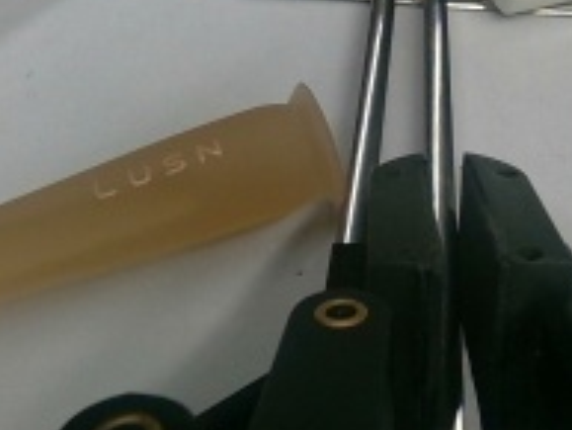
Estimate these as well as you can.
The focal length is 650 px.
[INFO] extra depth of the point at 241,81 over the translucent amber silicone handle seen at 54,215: 0.024 m
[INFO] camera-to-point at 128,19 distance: 0.134 m
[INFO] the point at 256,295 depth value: 0.111 m
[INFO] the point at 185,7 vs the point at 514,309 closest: The point at 514,309
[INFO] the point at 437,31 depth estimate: 0.131 m
